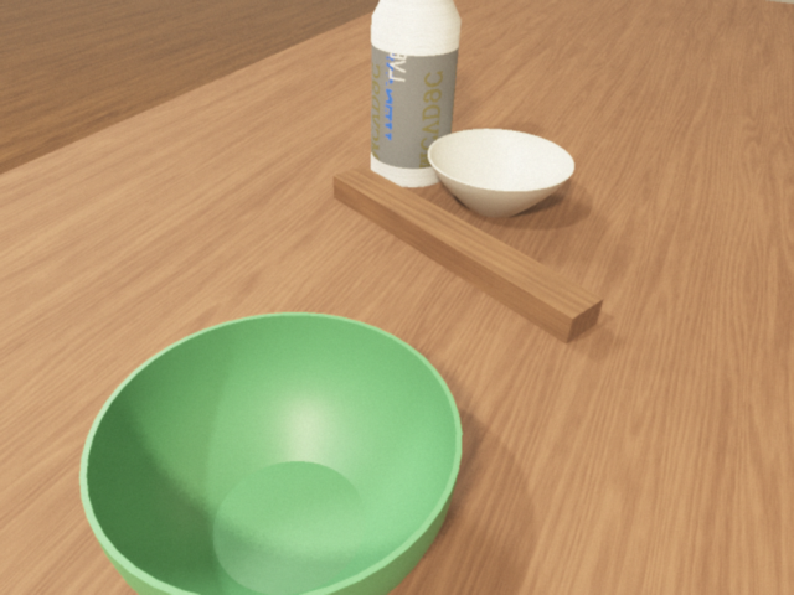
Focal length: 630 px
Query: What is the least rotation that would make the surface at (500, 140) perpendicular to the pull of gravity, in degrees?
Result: roughly 59°
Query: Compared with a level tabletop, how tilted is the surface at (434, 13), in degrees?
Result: roughly 61°
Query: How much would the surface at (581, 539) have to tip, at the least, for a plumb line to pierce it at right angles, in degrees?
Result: roughly 0°
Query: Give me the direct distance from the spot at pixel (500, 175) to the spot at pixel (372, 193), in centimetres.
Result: roughly 11 cm
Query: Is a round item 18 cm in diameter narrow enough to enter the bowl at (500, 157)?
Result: no
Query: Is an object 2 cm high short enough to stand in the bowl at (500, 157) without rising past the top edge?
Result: yes
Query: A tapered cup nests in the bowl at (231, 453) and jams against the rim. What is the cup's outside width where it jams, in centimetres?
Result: roughly 12 cm
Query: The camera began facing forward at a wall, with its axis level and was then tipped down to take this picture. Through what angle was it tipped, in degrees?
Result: roughly 37°
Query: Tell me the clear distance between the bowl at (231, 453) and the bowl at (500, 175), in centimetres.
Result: roughly 18 cm
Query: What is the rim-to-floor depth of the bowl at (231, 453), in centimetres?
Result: roughly 6 cm
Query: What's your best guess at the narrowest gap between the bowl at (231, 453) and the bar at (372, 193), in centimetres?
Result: roughly 12 cm
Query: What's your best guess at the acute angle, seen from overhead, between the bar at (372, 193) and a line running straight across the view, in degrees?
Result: roughly 49°
